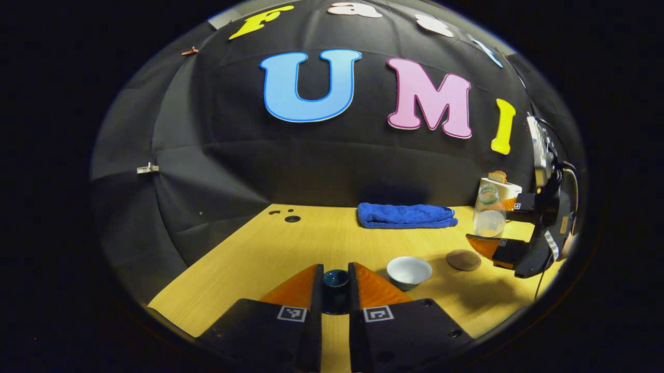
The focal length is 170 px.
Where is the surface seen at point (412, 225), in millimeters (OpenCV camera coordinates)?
(244, 119, 453)

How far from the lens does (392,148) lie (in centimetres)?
49.7

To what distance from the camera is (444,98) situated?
1.272 feet

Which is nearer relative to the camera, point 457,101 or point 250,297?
point 250,297

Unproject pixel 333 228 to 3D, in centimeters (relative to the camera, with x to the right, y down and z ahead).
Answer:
(0.4, 12.5, 47.4)

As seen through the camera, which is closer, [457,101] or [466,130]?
[457,101]

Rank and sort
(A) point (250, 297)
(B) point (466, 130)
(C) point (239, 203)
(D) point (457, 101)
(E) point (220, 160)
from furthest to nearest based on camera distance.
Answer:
(C) point (239, 203) > (E) point (220, 160) > (B) point (466, 130) > (D) point (457, 101) > (A) point (250, 297)

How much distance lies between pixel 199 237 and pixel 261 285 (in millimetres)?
519

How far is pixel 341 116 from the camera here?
463 mm

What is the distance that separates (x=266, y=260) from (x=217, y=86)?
2.296ft

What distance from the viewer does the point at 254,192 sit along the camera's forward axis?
0.615m

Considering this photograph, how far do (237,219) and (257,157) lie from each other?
316 mm

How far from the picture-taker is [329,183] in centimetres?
58.0

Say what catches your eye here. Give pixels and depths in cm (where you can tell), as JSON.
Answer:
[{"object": "wooden table", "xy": [290, 254], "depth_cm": 34.2}, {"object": "white toaster", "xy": [502, 186]}, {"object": "open white teacup", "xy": [409, 270], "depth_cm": 22.8}, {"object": "folded blue towel", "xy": [406, 215], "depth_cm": 51.0}, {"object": "bottle", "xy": [487, 213]}, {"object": "round brown coaster", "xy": [463, 259], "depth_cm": 25.9}]

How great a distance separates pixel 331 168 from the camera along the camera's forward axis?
54.9cm

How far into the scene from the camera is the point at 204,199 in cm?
52.5

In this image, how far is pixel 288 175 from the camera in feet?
1.887

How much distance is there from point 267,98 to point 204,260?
21.56 inches
